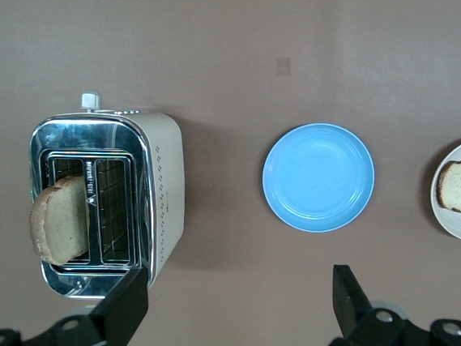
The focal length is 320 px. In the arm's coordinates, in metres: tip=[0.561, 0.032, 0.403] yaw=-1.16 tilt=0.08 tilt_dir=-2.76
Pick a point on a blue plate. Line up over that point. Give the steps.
Blue plate: at (319, 169)
Spot straight below the gripper: (256, 150)
Error right in the image ≈ 0.113 m
Error up in the image ≈ -0.035 m
Image right, in the arm's axes = (cos(yaw), sin(yaw)) = (cos(-1.16), sin(-1.16)) = (0.399, -0.917)
Image up, in the arm's axes = (-sin(yaw), cos(yaw)) = (0.917, 0.399)
Move = error right · image right + error up · image up = 0.113 · (0.399, -0.917) + (-0.035) · (0.917, 0.399) = (0.013, -0.118) m
Goal = tip + move = (0.561, 0.032) + (0.013, -0.118) = (0.574, -0.086) m
Length of the move = √(0.013² + (-0.118)²) = 0.119 m
Lined up already (within 0.02 m)? 0.119 ≥ 0.02, so no
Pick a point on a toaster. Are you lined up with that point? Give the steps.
Toaster: at (126, 155)
Spot straight below the gripper: (256, 150)
Error right in the image ≈ -0.155 m
Error up in the image ≈ 0.026 m
Image right, in the arm's axes = (cos(yaw), sin(yaw)) = (cos(-1.16), sin(-1.16)) = (0.399, -0.917)
Image up, in the arm's axes = (-sin(yaw), cos(yaw)) = (0.917, 0.399)
Move = error right · image right + error up · image up = -0.155 · (0.399, -0.917) + 0.026 · (0.917, 0.399) = (-0.038, 0.153) m
Goal = tip + move = (0.561, 0.032) + (-0.038, 0.153) = (0.523, 0.185) m
Length of the move = √((-0.038)² + 0.153²) = 0.158 m
Lined up (within 0.02 m)? 0.158 ≥ 0.02, so no
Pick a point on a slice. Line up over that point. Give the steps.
Slice: at (58, 220)
Spot straight below the gripper: (256, 150)
Error right in the image ≈ -0.236 m
Error up in the image ≈ -0.049 m
Image right, in the arm's axes = (cos(yaw), sin(yaw)) = (cos(-1.16), sin(-1.16)) = (0.399, -0.917)
Image up, in the arm's axes = (-sin(yaw), cos(yaw)) = (0.917, 0.399)
Move = error right · image right + error up · image up = -0.236 · (0.399, -0.917) + (-0.049) · (0.917, 0.399) = (-0.139, 0.197) m
Goal = tip + move = (0.561, 0.032) + (-0.139, 0.197) = (0.422, 0.229) m
Length of the move = √((-0.139)² + 0.197²) = 0.241 m
Lined up already (within 0.02 m)? 0.241 ≥ 0.02, so no
